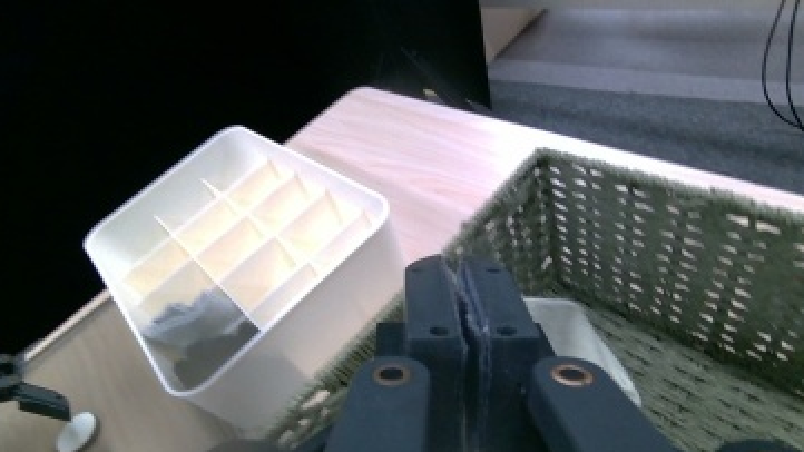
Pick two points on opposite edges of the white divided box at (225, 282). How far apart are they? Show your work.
Physical size ≈ 20.2 cm
Edge pixels: (149, 360), (333, 172)
Size in pixels = √((333 - 149)² + (360 - 172)²) = 263 px
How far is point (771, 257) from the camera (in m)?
0.215
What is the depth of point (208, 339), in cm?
34.3
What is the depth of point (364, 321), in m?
0.380
